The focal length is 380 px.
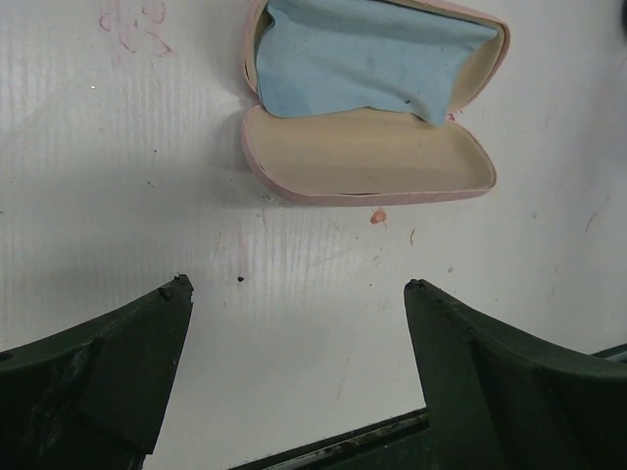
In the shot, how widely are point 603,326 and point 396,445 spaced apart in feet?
1.024

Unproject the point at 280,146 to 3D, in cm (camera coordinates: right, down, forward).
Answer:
(-1.9, -5.0, 20.4)

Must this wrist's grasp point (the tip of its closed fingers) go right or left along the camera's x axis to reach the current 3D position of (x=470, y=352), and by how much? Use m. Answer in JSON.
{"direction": "right", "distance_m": 0.043}

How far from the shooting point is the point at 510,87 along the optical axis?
29.1cm

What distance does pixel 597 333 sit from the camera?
0.438 m

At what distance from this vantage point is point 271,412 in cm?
24.1

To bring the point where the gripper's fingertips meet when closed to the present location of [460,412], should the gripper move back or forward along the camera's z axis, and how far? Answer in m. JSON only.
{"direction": "back", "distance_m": 0.054}

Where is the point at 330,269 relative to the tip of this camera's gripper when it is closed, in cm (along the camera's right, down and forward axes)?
(1.6, 0.0, 9.3)

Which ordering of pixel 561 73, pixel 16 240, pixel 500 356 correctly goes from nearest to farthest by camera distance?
pixel 500 356, pixel 16 240, pixel 561 73

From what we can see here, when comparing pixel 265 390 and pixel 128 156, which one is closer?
pixel 128 156

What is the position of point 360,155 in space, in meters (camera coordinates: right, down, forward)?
(0.026, -0.051, 0.231)

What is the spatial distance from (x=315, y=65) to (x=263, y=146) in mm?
54

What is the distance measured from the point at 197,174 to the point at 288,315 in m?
0.098

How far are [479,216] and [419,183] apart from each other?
3.88 inches

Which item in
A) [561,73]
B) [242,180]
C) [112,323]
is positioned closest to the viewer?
[112,323]

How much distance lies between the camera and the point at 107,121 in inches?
6.66

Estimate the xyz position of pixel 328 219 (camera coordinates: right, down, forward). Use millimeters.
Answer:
(8, -12, 234)

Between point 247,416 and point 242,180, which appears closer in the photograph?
point 242,180

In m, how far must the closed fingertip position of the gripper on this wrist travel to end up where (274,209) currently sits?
0.078

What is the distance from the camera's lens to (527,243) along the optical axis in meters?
0.338

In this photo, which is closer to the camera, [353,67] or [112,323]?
[112,323]

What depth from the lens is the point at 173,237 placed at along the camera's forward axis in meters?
0.192

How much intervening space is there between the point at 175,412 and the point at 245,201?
12.3 cm

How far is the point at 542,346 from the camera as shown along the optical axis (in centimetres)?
8.3

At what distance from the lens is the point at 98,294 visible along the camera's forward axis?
180 millimetres

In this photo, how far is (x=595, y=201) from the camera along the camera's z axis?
14.99 inches

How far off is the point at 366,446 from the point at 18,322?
0.241 metres
